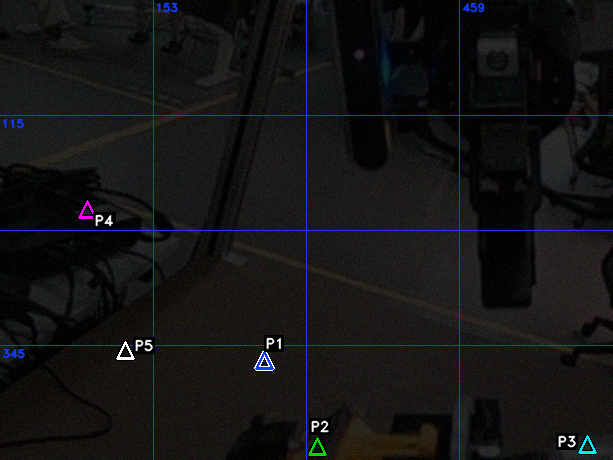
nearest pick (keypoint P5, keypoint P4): Keypoint P5.
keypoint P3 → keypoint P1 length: 42.7 in.
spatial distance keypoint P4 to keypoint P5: 12.9 in.
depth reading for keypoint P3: 5.9 in.
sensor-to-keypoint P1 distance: 48.1 in.
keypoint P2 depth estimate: 6.0 in.
